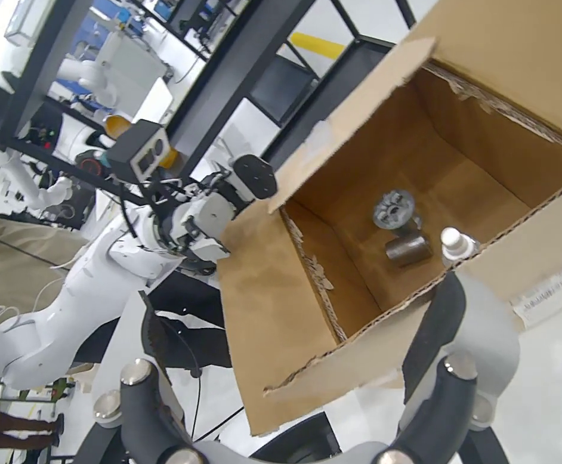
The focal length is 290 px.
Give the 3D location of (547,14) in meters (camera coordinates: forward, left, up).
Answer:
(0.222, -0.224, 0.187)

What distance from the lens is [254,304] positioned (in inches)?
13.02

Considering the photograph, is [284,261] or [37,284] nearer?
[284,261]

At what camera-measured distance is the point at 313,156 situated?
13.77 inches

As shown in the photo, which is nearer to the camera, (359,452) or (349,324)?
(359,452)

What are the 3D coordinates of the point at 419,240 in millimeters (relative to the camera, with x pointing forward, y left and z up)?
(361, -176, -15)

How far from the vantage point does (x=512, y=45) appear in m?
0.239

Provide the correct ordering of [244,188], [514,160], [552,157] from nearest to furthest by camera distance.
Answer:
[552,157] < [514,160] < [244,188]

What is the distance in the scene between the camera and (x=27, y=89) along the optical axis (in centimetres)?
56.7

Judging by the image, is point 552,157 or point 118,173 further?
point 118,173

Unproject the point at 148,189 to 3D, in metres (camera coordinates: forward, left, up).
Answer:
(0.363, 0.162, 0.046)

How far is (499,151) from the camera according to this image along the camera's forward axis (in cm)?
28.5

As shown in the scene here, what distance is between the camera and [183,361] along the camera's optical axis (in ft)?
3.175

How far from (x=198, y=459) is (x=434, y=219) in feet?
1.353

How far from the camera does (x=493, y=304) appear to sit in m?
0.079

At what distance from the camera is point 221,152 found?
2.099 m

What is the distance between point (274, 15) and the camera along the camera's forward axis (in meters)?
0.760

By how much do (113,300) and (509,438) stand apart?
565mm

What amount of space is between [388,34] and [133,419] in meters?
1.916

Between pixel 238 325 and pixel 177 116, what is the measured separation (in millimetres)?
829

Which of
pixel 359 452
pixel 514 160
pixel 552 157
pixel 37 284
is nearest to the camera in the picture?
pixel 359 452

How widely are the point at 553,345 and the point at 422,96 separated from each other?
1.106 feet

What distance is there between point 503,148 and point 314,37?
218.6cm
